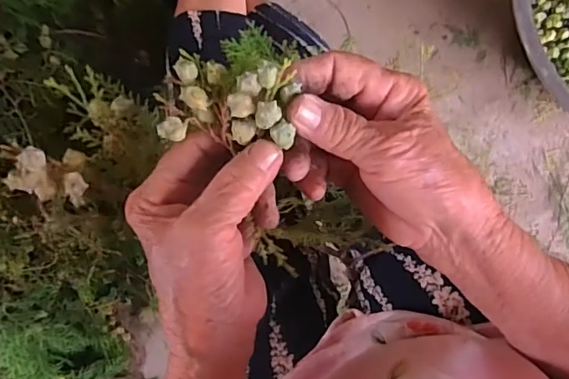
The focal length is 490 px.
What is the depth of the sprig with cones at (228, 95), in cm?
24.1
